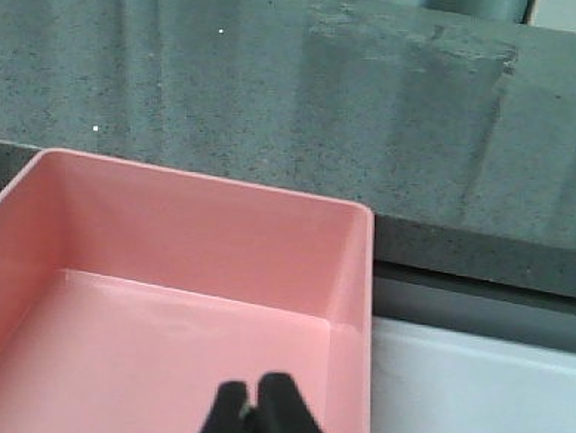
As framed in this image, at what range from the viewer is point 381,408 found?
1.613ft

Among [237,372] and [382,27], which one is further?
[382,27]

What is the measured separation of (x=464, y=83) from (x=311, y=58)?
0.554 feet

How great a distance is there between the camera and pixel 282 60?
78.9cm

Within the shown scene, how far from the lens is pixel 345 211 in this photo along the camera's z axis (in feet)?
1.671

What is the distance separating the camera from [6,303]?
0.468 metres

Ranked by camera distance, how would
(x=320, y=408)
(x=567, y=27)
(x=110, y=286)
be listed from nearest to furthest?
(x=320, y=408) < (x=110, y=286) < (x=567, y=27)

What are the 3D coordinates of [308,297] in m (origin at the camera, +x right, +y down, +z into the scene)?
(0.016, 0.061, 0.549)

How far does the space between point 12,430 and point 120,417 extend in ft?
0.204

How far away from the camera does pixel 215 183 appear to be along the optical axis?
1.663ft

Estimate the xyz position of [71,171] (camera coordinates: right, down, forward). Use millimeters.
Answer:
(-154, -32, 512)

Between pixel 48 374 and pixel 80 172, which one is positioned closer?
pixel 48 374

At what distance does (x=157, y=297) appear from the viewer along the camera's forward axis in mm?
545

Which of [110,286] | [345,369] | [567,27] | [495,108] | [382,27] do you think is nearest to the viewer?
[345,369]

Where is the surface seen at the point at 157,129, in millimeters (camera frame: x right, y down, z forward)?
(-106, -70, 588)

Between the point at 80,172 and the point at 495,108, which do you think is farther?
the point at 495,108

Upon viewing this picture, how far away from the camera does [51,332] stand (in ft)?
1.613

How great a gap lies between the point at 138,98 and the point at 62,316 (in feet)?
0.713

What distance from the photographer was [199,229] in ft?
1.729

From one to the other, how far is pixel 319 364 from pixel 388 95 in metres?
0.332

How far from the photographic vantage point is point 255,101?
67.2cm

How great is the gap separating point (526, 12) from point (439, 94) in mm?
422

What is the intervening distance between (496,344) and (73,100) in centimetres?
39.7
